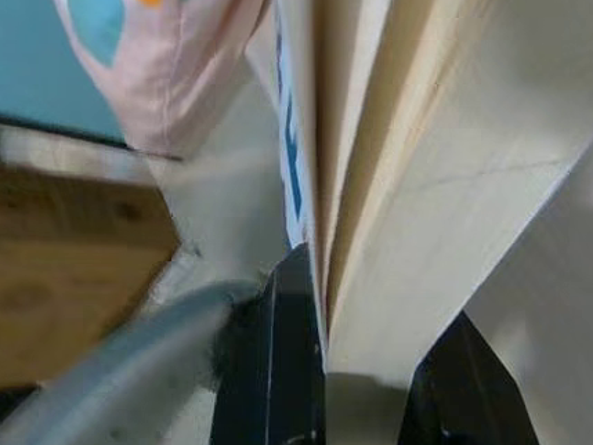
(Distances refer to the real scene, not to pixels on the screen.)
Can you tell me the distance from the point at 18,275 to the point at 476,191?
98.3 centimetres

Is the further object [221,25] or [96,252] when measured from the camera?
[96,252]

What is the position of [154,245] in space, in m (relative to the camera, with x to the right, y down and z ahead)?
(-0.264, 0.042, 1.060)

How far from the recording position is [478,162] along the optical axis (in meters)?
0.057

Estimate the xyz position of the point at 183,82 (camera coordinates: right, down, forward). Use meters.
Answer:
(-0.066, -0.082, 0.328)

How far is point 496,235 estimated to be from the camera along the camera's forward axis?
61 mm

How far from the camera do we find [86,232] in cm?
98.4

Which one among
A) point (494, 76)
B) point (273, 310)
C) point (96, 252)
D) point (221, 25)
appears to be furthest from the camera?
point (96, 252)

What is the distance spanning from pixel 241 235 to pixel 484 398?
0.891m

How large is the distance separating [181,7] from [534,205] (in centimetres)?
26.9

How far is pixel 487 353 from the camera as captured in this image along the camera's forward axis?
0.240 feet

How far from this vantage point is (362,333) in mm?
66

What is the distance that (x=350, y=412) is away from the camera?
0.075m

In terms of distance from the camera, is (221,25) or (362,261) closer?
(362,261)

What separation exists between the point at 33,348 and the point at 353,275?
3.664ft

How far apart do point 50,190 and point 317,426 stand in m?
1.051

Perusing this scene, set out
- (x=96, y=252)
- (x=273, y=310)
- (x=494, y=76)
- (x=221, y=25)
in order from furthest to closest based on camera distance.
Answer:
(x=96, y=252)
(x=221, y=25)
(x=273, y=310)
(x=494, y=76)

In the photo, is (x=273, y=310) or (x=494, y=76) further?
(x=273, y=310)

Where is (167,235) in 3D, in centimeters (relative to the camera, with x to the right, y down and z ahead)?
(-24.9, 2.5, 110.5)

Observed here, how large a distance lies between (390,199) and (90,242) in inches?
38.72

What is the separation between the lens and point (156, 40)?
0.980 feet

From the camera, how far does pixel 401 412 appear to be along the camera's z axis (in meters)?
0.076

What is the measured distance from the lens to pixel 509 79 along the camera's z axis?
0.055 m
